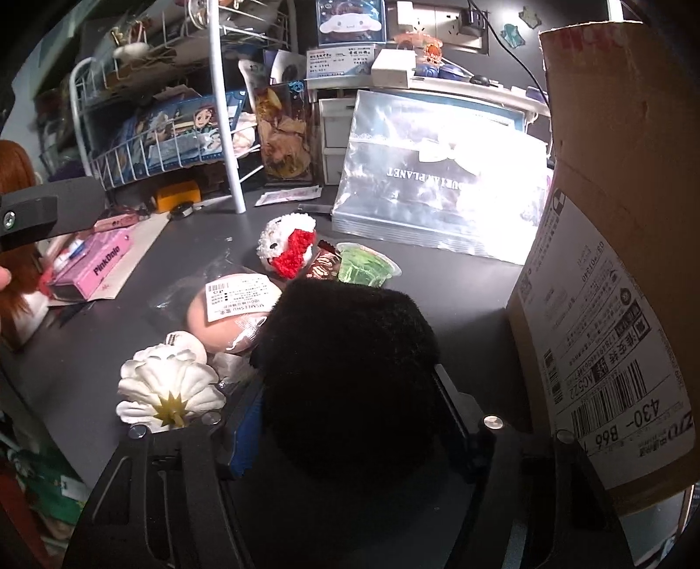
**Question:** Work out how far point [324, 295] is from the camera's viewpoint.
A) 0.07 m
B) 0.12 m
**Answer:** B

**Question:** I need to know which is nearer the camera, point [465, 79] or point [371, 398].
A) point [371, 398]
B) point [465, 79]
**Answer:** A

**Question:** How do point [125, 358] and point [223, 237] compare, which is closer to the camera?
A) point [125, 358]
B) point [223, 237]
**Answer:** A

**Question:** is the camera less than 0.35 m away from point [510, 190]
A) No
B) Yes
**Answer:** B

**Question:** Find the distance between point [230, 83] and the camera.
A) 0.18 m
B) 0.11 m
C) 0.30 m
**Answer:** C

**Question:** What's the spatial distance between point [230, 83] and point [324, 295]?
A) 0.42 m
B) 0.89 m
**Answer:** A

